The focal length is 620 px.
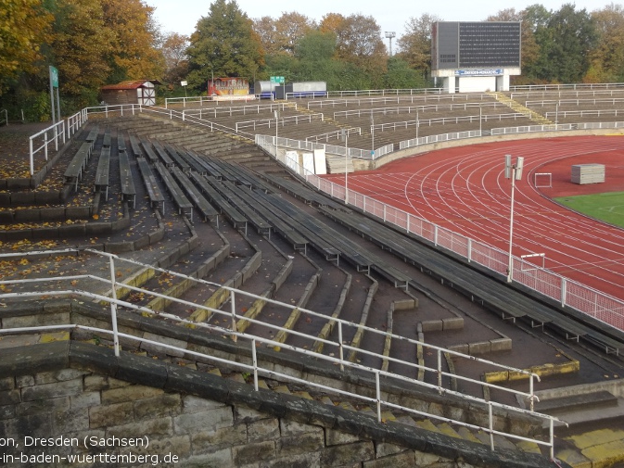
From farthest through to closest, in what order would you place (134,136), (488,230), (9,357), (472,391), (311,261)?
(134,136), (488,230), (311,261), (472,391), (9,357)

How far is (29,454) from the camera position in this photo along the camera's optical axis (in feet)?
20.8

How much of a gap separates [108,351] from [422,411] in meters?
4.45

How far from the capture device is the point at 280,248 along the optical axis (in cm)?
1541

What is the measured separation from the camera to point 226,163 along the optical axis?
32.6 meters

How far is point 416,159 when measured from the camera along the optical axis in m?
50.5

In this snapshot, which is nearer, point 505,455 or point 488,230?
point 505,455

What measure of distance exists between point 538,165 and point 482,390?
133ft

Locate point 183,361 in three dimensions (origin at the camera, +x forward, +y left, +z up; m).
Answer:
(7.49, 1.56, -1.55)

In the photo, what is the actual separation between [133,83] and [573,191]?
1338 inches

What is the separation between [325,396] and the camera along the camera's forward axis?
7.90m

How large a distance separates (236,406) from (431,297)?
8038mm

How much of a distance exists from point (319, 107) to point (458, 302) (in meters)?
48.4

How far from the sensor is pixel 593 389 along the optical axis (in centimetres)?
1062

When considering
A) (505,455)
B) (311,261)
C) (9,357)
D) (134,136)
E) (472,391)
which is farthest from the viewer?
(134,136)

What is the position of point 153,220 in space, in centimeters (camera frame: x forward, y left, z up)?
(1460, 375, 33)

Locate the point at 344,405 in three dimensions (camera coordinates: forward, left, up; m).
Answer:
(8.01, -0.41, -2.20)

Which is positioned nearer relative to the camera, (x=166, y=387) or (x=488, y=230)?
(x=166, y=387)

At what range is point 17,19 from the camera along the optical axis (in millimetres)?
17235

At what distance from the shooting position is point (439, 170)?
4510 cm

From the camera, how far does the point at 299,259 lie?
1498 cm

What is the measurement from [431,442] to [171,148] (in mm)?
27024

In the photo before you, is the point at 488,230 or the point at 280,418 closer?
the point at 280,418
